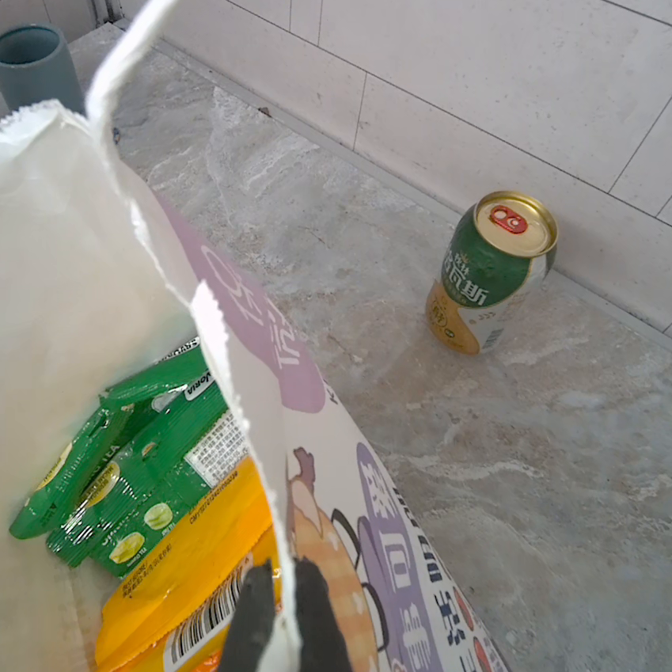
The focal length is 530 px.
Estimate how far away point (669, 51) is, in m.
0.35
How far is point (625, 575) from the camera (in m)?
0.34
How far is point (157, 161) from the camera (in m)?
0.54
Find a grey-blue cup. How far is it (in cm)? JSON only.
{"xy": [28, 52], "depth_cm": 55.4}
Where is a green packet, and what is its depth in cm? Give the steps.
Location: (186, 451)
Endpoints: (120, 452), (183, 516)
Apparent size = √((183 - 120)² + (516 - 452)²) = 90 px
Real size ≈ 5.2 cm
Depth = focal length × real size / apparent size = 530 × 5.2 / 90 = 30.6 cm
